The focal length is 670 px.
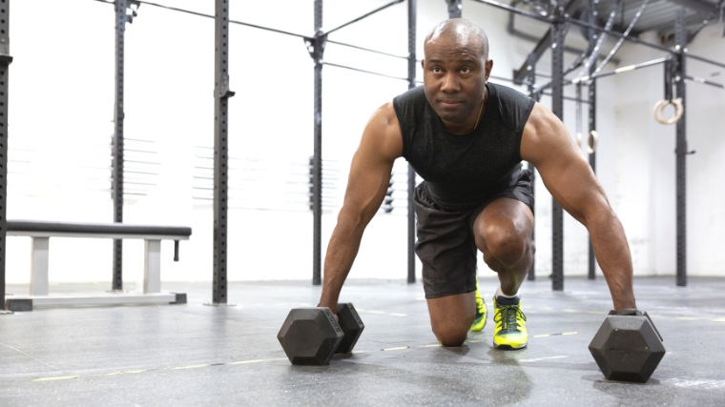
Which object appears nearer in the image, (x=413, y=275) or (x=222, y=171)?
(x=222, y=171)

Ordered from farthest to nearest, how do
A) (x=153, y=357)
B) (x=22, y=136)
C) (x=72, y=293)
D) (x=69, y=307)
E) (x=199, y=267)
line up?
(x=199, y=267) > (x=22, y=136) > (x=72, y=293) > (x=69, y=307) > (x=153, y=357)

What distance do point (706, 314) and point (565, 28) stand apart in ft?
10.4

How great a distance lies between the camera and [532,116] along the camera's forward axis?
6.07ft

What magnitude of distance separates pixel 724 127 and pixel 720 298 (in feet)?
23.1

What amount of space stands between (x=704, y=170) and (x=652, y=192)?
3.01 ft

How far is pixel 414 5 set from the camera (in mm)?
6980

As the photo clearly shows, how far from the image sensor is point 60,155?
6535 mm

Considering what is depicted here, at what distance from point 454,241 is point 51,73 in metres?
5.61

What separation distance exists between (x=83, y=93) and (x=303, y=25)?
2.87m

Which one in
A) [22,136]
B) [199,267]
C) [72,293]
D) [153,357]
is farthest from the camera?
[199,267]

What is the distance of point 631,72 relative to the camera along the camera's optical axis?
39.4 feet

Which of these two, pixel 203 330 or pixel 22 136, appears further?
pixel 22 136

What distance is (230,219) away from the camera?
773 centimetres

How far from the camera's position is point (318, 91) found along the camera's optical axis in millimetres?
6996

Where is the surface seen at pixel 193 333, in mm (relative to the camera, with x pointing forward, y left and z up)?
(2574, 651, -498)

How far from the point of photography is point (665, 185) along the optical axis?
1198 centimetres

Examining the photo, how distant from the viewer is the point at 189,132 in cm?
739

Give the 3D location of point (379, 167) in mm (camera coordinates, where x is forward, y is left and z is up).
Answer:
(1895, -47, 102)

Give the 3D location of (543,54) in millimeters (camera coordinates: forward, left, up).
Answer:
(10883, -2936, 2417)

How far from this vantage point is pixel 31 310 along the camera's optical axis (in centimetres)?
353

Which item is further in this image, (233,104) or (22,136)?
(233,104)

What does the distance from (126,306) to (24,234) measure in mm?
688
